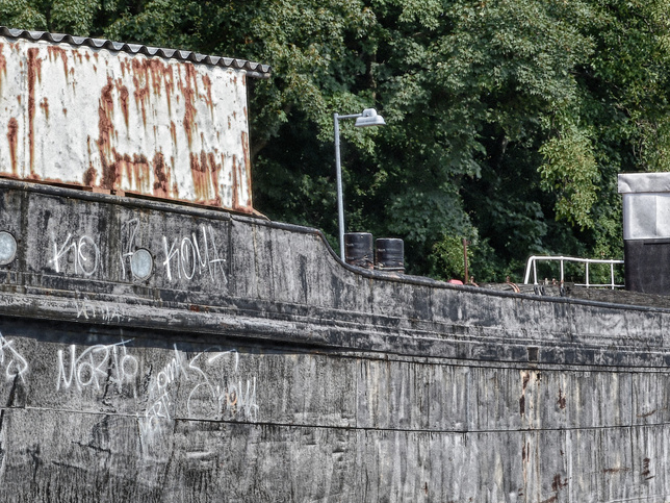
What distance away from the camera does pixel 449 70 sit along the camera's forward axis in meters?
25.3

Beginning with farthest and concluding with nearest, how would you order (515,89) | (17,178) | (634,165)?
(634,165) > (515,89) > (17,178)

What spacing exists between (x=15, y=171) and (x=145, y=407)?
5.25 feet

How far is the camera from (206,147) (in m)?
10.9

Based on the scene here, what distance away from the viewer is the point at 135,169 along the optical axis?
34.0 ft

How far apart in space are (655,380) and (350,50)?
478 inches

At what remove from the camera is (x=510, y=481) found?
13.3 m

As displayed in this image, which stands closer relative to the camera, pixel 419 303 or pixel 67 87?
pixel 67 87

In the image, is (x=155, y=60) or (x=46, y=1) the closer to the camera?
(x=155, y=60)

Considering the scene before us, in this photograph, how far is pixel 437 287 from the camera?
1234 cm

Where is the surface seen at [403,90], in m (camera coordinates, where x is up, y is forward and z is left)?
(2.36, 25.54, -0.99)

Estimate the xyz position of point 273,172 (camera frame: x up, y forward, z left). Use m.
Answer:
(1.17, 25.82, 0.92)

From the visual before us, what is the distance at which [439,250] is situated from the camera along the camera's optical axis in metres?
27.3

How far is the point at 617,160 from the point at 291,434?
2197 centimetres

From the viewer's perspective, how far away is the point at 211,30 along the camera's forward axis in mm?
22942

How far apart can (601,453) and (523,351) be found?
186 cm

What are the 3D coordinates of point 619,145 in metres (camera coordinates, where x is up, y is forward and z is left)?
(1.97, 32.72, -5.25)

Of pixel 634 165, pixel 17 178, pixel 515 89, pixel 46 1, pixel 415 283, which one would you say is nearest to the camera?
pixel 17 178

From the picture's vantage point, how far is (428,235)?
88.8 feet

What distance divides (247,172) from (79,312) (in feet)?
6.32

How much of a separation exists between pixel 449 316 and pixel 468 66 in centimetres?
1342

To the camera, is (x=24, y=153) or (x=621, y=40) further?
(x=621, y=40)

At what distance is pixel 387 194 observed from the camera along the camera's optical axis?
27.4 meters
